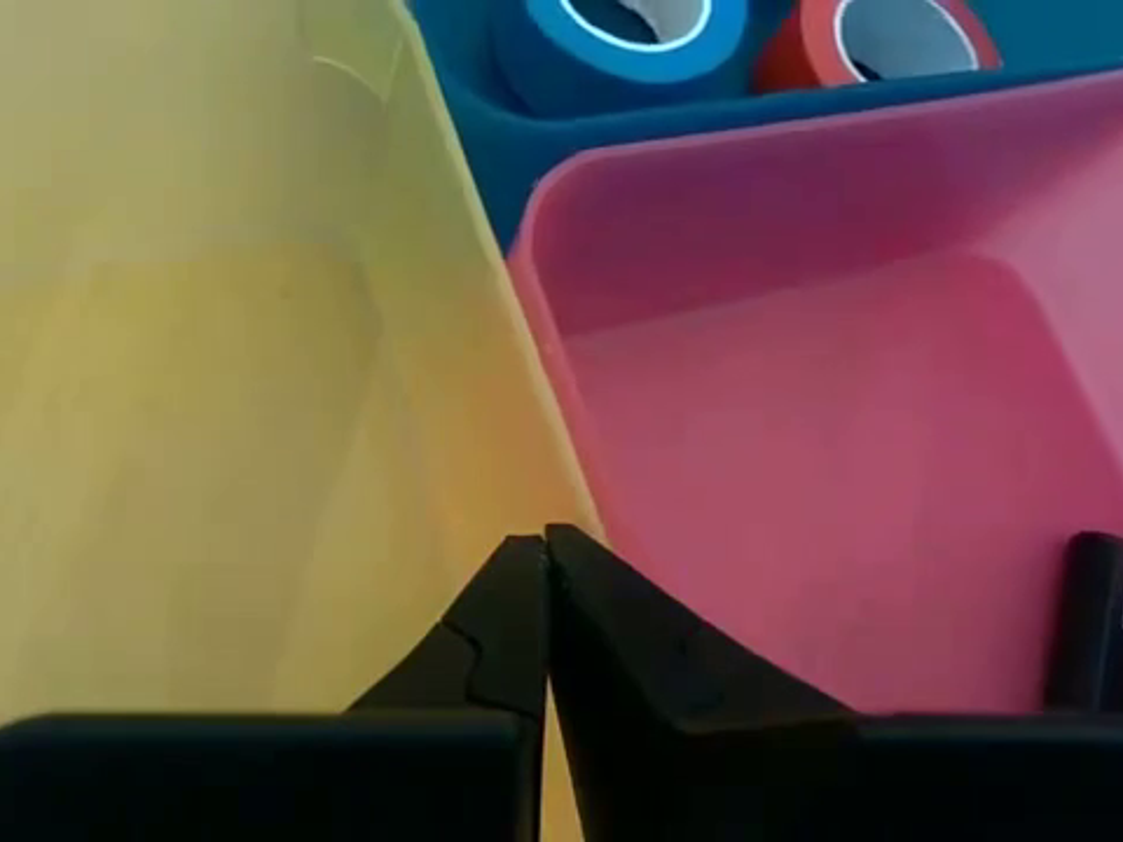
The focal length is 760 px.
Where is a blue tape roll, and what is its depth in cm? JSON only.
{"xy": [581, 71], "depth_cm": 18.1}
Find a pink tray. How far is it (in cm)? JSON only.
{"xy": [871, 305], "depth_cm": 20.9}
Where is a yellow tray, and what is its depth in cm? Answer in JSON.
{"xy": [139, 436], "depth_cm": 16.4}
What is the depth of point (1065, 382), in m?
0.21
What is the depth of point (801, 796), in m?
0.04
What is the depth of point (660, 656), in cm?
6.7
